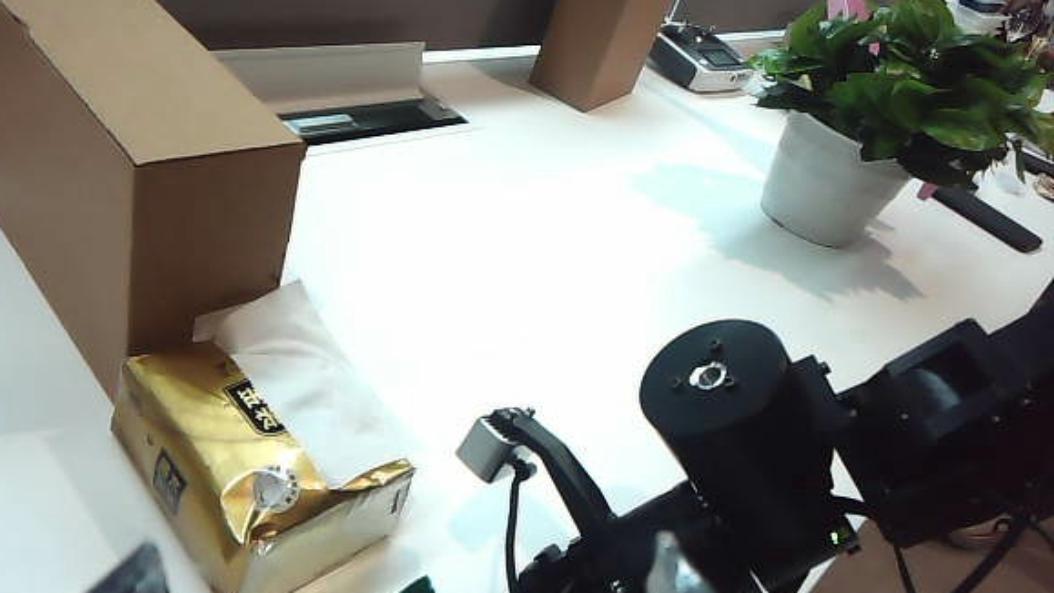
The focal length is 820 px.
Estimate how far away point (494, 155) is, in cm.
90.5
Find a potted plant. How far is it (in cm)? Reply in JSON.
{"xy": [894, 95], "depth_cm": 81.5}
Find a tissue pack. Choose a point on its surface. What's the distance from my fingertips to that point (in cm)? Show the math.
Where the fingertips would meet: at (406, 575), depth ≈ 9.5 cm
Tissue pack: at (246, 501), depth ≈ 38.5 cm
Forward = object depth - fingertip depth = 38.5 - 9.5 = 29.0 cm
Right of the fingertips ≈ -10.2 cm
Down from the fingertips ≈ 8.2 cm
Straight-line distance = √(forward² + right² + down²) = √(29.0² + (-10.2)² + 8.2²) = 31.8 cm
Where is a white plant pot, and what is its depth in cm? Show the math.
Position in the image: (825, 195)
Edge pixels: (774, 159), (875, 214)
Apparent size = √((875 - 774)² + (214 - 159)²) = 115 px
True size ≈ 12.5 cm
Depth = focal length × true size / apparent size = 820 × 12.5 / 115 = 89.1 cm
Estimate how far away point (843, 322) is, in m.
0.83
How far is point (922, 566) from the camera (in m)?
1.75
